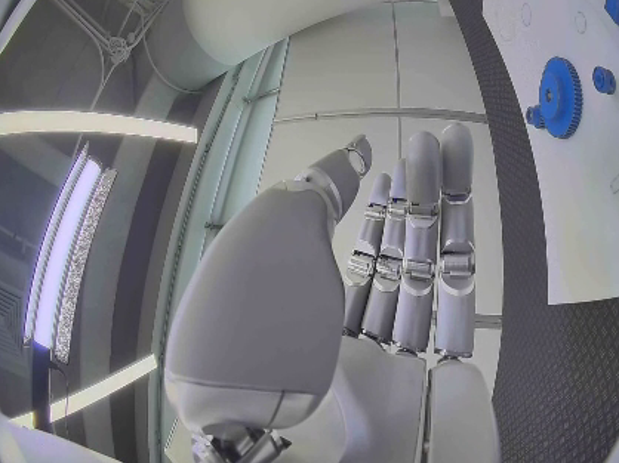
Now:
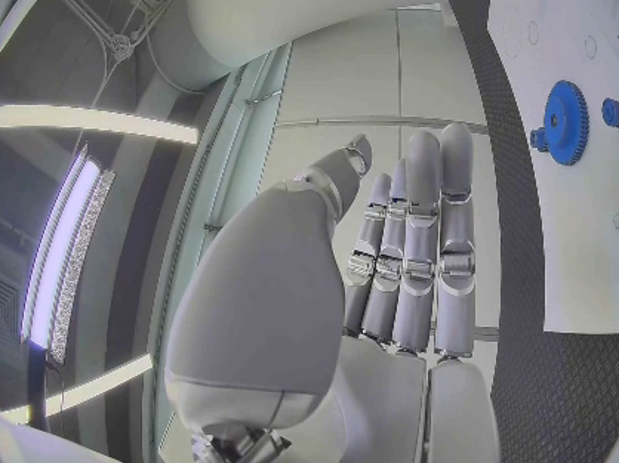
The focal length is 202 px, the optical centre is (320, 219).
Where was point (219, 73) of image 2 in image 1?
[217, 72]
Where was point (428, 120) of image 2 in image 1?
[427, 110]
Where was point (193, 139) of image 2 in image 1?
[192, 138]
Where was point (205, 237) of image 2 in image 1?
[206, 236]
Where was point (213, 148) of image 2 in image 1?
[213, 147]
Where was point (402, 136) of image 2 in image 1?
[401, 131]
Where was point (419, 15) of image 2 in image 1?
[416, 7]
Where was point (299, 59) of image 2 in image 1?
[297, 55]
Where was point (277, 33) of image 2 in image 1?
[274, 29]
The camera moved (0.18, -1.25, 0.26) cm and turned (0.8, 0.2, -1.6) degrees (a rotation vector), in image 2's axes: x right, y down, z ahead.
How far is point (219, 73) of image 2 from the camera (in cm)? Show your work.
Match in image 1: (217, 72)
Lens distortion: too large to triangulate
Depth: about 159.0 cm
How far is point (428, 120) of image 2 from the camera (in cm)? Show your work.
Match in image 1: (427, 110)
Lens distortion: too large to triangulate
Depth: about 100.4 cm
